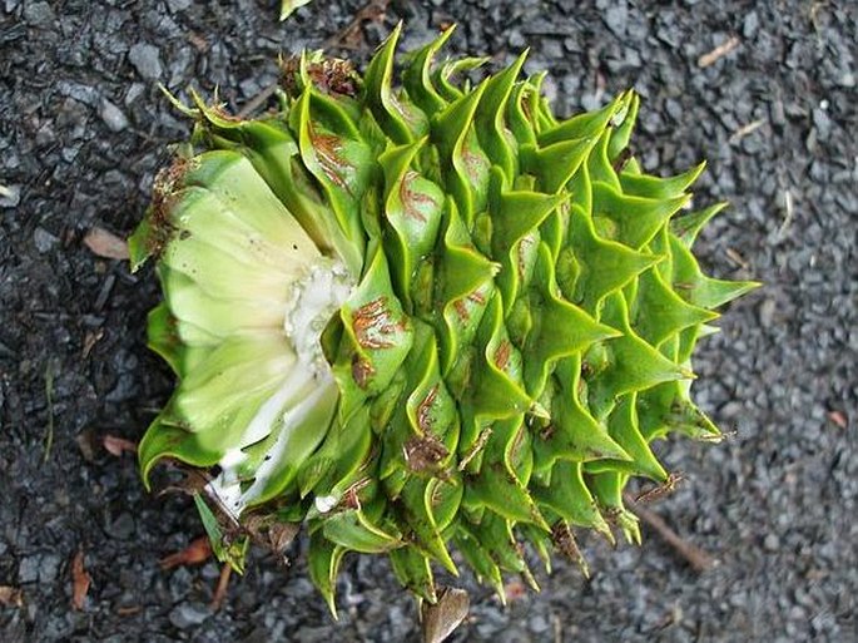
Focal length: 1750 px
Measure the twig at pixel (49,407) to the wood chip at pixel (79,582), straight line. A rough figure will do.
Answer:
roughly 8 centimetres
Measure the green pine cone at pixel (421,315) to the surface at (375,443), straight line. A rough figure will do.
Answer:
roughly 5 centimetres
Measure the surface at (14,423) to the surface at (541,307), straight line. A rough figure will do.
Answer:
roughly 27 centimetres
